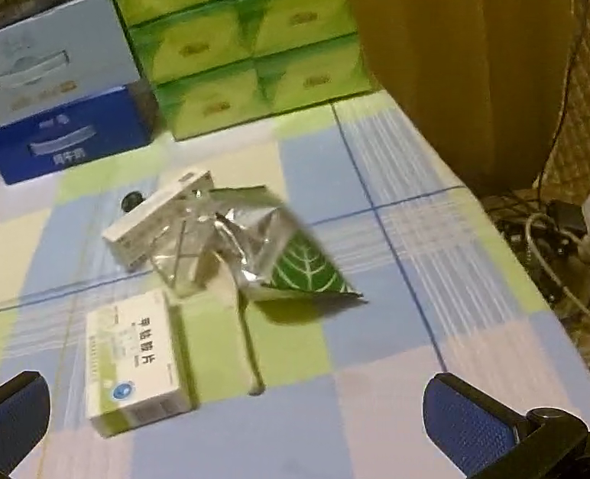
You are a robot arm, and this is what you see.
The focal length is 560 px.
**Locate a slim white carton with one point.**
<155, 209>

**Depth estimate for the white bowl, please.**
This image doesn't seem to have a white bowl in it.

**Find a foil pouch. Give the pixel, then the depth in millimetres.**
<270, 247>, 459 mm

